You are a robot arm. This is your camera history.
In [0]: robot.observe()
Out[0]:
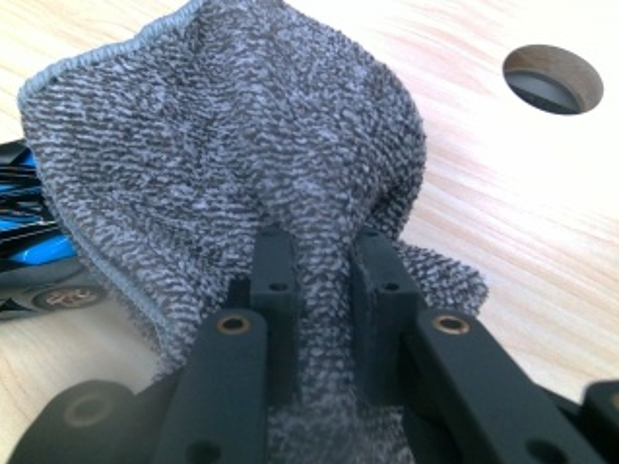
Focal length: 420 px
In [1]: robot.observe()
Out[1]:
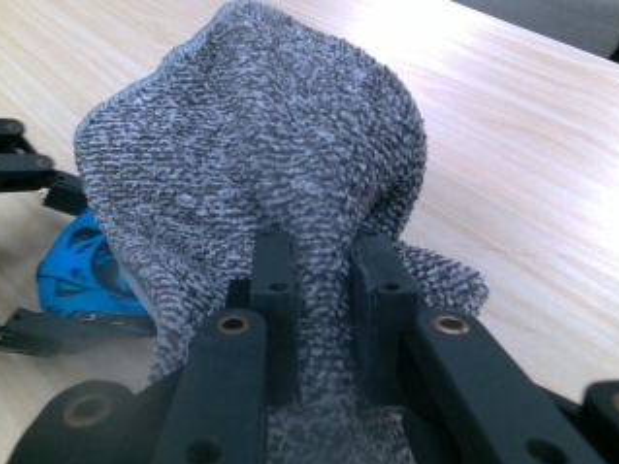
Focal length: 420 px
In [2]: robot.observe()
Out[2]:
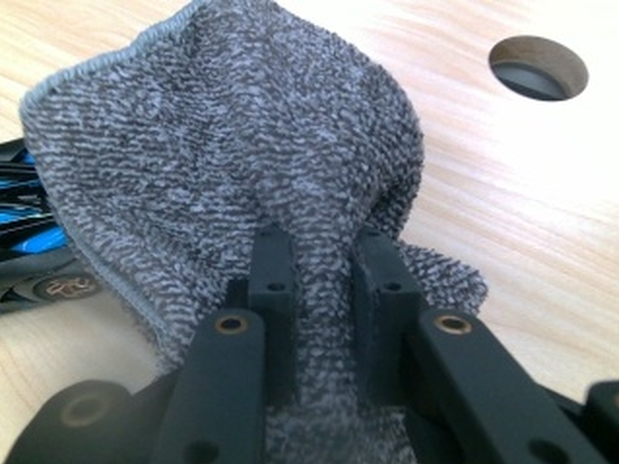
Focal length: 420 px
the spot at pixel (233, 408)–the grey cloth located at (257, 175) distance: 61 millimeters.
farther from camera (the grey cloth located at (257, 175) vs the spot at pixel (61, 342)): The spot at pixel (61, 342).
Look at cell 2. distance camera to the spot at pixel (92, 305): 157 millimeters.
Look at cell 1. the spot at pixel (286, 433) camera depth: 80 millimeters.
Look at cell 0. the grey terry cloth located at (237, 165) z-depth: 105 millimeters.
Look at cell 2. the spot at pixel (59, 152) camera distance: 93 millimeters.
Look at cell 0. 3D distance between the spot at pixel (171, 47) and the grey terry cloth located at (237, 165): 41 millimeters.
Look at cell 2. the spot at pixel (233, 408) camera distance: 52 millimeters.
